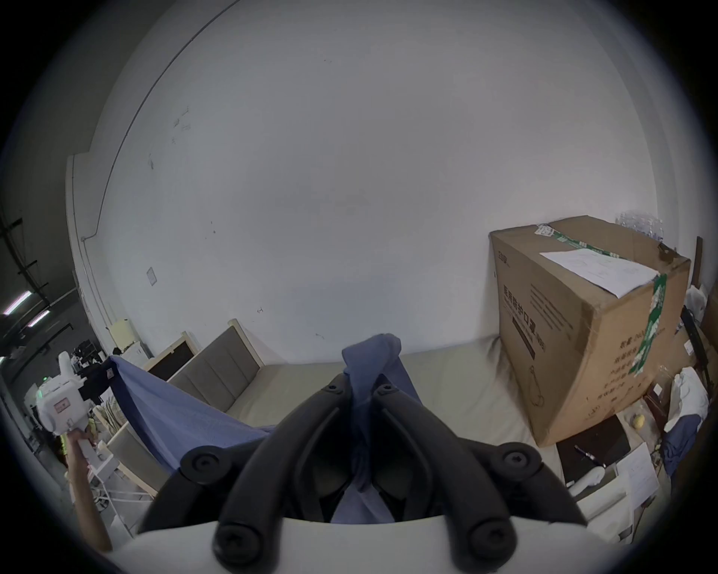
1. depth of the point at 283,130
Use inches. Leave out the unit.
29.9
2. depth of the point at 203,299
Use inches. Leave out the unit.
51.9
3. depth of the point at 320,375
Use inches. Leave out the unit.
43.1
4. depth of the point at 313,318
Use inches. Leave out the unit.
43.7
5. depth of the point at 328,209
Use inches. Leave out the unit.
34.3
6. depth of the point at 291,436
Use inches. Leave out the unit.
2.2
